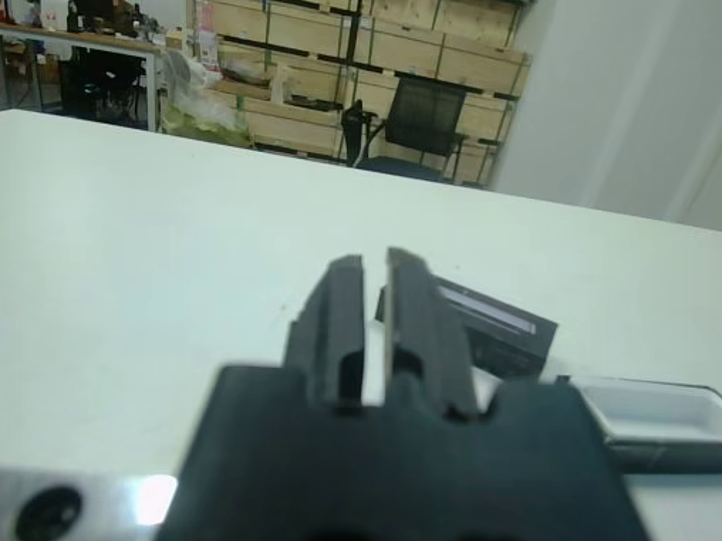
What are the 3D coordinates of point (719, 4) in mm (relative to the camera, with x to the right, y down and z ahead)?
(1954, -1453, 2234)

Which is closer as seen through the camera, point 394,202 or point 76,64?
point 394,202

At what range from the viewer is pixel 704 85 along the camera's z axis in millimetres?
2379

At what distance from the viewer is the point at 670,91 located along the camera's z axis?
2.44 metres

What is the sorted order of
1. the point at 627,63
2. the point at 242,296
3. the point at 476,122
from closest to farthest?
the point at 242,296
the point at 627,63
the point at 476,122

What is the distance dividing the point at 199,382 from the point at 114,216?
24.0 centimetres

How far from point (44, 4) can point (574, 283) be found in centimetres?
376.1

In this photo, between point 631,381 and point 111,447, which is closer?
point 111,447

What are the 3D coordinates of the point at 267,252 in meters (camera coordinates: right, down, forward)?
(-0.081, -0.016, 0.371)

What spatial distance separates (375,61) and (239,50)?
91.1cm

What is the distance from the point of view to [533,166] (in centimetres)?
280.7

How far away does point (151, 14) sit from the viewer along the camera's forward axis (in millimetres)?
3616

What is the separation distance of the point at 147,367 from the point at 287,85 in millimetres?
3031

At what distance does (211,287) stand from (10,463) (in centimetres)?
15.8

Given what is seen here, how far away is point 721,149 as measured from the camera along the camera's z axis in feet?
7.97

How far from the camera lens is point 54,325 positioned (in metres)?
0.24

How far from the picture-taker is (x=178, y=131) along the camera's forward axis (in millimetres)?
2354

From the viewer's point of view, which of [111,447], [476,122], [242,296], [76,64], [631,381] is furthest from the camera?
[76,64]

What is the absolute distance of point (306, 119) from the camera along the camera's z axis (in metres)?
2.74

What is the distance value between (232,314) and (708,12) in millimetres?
3160

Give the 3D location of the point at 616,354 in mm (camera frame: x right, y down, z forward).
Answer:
(197, 65, 313)

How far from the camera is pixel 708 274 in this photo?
522 millimetres
